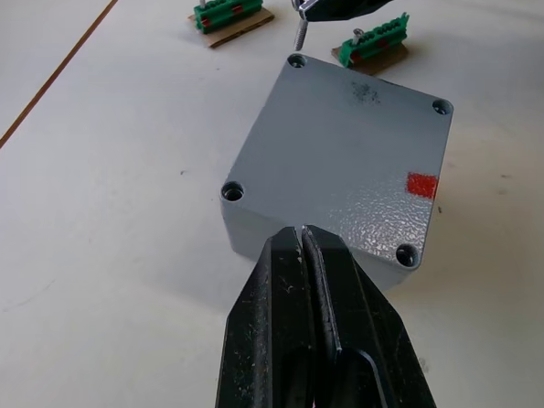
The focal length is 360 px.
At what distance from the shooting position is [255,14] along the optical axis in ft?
0.803

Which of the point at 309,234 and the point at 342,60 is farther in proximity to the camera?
the point at 342,60

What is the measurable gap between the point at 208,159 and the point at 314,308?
5.54 inches

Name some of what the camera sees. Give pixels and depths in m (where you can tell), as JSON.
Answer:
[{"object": "small screw", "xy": [299, 30]}, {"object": "lid", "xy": [337, 154], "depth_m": 0.136}]

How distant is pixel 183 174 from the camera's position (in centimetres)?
19.0

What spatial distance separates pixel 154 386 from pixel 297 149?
113 millimetres

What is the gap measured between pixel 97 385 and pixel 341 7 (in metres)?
0.180

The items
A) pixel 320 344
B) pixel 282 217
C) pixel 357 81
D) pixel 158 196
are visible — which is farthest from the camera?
pixel 158 196

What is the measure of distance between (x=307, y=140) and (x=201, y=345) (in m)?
0.097

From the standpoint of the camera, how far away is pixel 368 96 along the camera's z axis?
0.489 ft

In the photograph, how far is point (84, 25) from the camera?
0.236 meters

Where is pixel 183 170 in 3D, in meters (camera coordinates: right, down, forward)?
(-0.047, -0.018, 0.191)

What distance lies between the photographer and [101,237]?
17.3 centimetres

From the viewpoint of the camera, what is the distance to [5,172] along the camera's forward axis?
18.5 centimetres

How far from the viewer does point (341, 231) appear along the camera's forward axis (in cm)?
12.1

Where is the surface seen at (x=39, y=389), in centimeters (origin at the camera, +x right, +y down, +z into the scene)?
(-9.6, 7.6, 14.3)

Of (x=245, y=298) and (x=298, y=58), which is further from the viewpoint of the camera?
(x=298, y=58)

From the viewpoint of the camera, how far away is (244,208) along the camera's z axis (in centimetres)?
12.3
